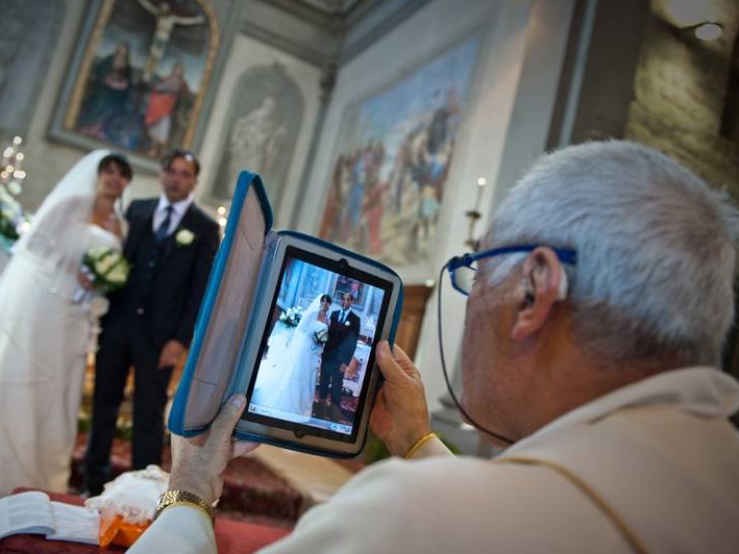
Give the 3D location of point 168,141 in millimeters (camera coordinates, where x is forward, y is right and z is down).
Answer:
(10979, -3454, -2332)

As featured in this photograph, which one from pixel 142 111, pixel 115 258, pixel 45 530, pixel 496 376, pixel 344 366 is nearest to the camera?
pixel 496 376

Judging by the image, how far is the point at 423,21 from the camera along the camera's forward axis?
9641 millimetres

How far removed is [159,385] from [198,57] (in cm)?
900

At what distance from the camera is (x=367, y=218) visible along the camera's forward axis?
30.1ft

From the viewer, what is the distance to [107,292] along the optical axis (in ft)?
12.2

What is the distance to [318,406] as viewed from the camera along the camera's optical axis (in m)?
1.35

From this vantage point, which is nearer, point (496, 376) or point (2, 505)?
point (496, 376)

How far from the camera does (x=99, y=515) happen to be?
74.1 inches

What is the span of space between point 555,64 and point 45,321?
4820 mm

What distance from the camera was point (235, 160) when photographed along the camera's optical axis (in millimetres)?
11522

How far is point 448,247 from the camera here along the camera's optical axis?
7353mm

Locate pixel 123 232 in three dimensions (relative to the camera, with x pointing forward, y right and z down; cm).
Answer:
(407, -157, -28)

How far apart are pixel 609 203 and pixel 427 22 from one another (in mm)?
9311

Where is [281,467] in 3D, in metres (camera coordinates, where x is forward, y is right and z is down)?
(5.47, -0.75, 1.62)

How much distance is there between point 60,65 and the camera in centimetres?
1040

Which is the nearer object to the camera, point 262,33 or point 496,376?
point 496,376

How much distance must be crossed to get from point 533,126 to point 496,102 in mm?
1361

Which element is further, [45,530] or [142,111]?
[142,111]

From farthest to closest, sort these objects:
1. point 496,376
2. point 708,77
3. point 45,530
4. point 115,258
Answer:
point 708,77
point 115,258
point 45,530
point 496,376

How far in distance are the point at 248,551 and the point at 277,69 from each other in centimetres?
1109

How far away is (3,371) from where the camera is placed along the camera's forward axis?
3443 mm

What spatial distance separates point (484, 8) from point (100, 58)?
6353 mm
